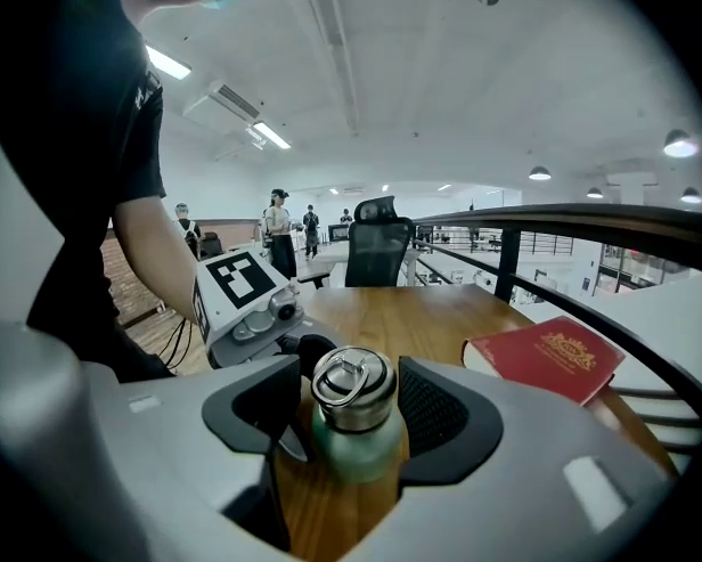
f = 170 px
Length of the straight line joining the steel lid seen at [351, 387] and pixel [417, 135]? (Unit: centimetres)
469 centimetres
Estimate the real-world distance between pixel [377, 159] and pixel [328, 328]. (Unit: centimetres)
459 centimetres
Could you figure out which of pixel [244, 328] and the steel lid seen at [351, 387] is farther away?
pixel [244, 328]
Looking at this photo, what's the depth of pixel [418, 290]? (Unit: centimetres)
57 centimetres
Give me the direct distance from pixel [345, 177] to pixel [418, 290]. (Unit: centimetres)
440 centimetres
Say the depth of pixel [328, 328]. (Unit: centimetres)
19 centimetres
